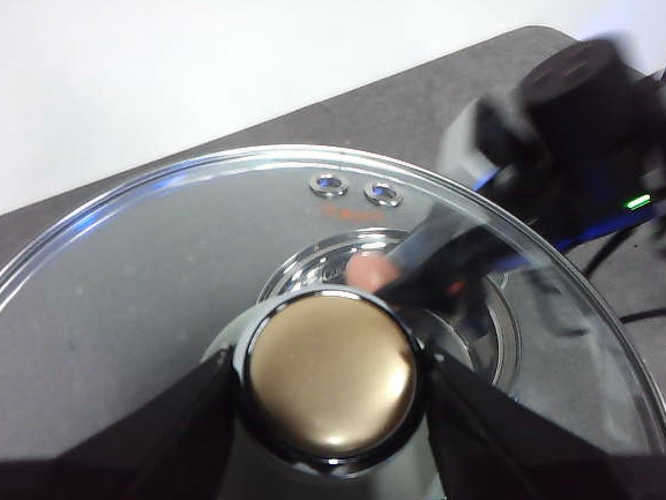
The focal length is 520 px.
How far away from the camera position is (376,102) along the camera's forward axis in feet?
3.19

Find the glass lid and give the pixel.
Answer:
(126,289)

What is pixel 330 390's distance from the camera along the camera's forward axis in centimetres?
11.0

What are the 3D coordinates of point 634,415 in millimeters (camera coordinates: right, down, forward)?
(102, 56, 178)

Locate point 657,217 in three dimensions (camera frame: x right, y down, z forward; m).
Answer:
(0.202, -0.020, 0.330)

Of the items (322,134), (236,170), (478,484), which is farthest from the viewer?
(322,134)

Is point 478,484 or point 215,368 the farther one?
point 215,368

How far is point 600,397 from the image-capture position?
0.19m

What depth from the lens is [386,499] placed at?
0.12 m

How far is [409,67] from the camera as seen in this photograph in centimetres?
101.2

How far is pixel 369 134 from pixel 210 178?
2.358 ft

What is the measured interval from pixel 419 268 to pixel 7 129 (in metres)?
0.67

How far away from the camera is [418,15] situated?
3.083 ft

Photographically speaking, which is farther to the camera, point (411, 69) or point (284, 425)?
point (411, 69)

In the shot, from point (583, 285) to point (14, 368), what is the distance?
20.1 centimetres

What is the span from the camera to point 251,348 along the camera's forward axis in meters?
0.12

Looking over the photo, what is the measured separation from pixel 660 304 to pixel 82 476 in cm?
73.0

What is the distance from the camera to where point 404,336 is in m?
0.12
